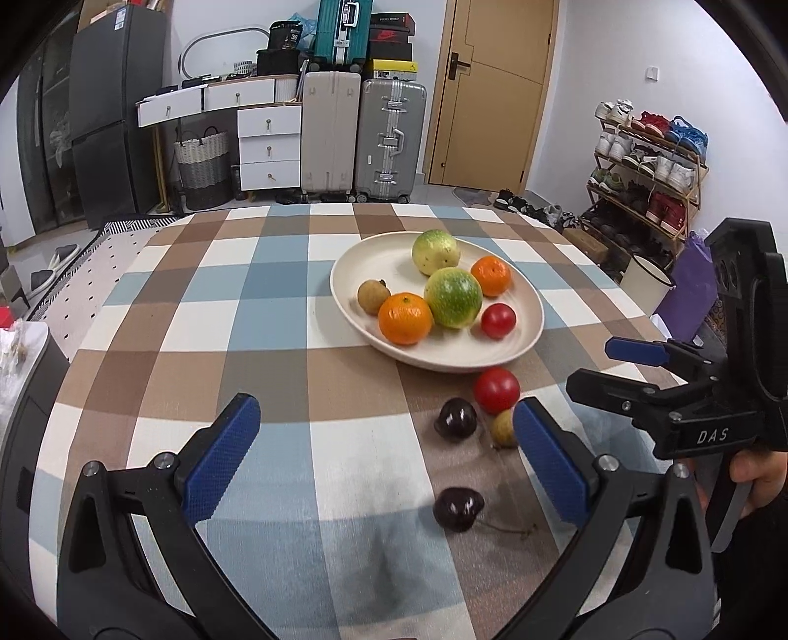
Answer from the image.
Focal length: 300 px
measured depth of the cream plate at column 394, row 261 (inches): 14.3
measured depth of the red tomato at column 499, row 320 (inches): 10.6
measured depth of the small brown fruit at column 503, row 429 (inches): 7.5
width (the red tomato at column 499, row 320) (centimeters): 3.6
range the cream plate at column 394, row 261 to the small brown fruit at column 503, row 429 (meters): 0.236
